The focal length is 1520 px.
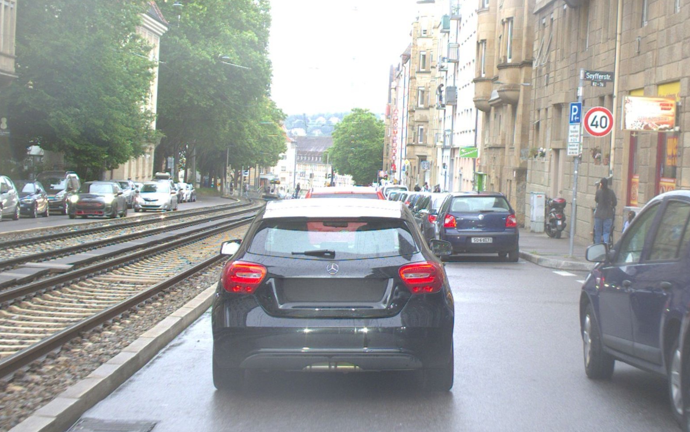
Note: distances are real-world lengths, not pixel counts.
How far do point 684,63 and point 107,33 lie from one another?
43.2m

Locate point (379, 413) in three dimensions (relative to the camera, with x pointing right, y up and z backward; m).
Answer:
(0.23, -1.32, -10.29)

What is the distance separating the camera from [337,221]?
34.7 feet

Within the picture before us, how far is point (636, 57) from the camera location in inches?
1475

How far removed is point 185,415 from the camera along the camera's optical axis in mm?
10241

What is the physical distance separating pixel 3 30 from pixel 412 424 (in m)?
58.3

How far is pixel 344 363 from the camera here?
34.1 ft

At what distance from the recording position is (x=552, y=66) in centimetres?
5477

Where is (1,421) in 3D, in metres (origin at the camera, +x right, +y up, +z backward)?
(-2.10, -1.25, -9.37)

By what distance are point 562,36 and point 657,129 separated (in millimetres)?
18806

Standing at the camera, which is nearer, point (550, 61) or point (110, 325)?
point (110, 325)

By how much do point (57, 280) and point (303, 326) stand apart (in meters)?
10.7

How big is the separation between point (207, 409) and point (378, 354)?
48.1 inches

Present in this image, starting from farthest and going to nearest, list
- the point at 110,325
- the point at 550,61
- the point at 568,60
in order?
the point at 550,61 → the point at 568,60 → the point at 110,325

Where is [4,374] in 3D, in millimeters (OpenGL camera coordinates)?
(-2538, -1172, -11405)

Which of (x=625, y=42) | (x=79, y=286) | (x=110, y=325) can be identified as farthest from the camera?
(x=625, y=42)

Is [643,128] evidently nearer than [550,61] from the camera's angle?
Yes

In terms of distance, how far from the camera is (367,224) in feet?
34.8

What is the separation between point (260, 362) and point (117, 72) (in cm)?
6281

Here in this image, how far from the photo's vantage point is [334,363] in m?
10.4

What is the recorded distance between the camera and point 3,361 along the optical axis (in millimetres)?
12957

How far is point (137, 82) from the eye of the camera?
7654cm

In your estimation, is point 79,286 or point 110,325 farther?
point 79,286
